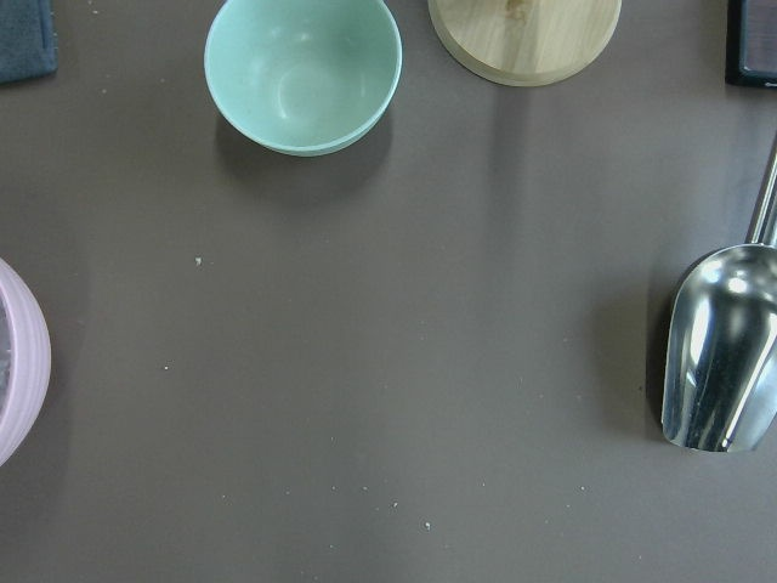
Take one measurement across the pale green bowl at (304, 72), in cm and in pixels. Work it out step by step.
True size: about 13.1 cm
Edges: (206, 77), (398, 77)
Size in the image = 398 - 206 = 192 px
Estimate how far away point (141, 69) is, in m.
0.44
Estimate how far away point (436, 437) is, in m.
0.41
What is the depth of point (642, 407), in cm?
40.8
